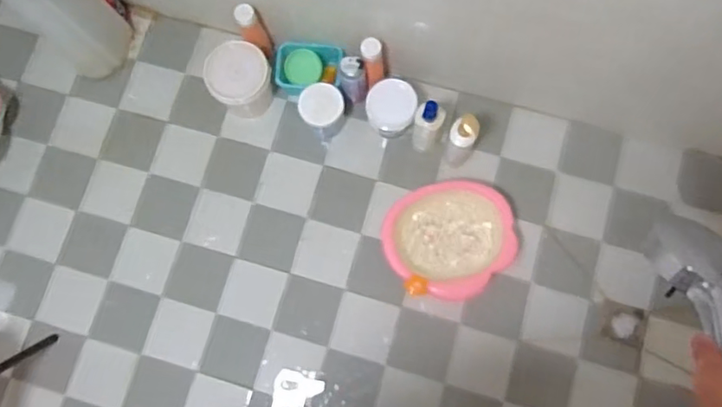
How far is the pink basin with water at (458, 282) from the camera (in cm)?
154.7
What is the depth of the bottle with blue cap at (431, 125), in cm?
149.0
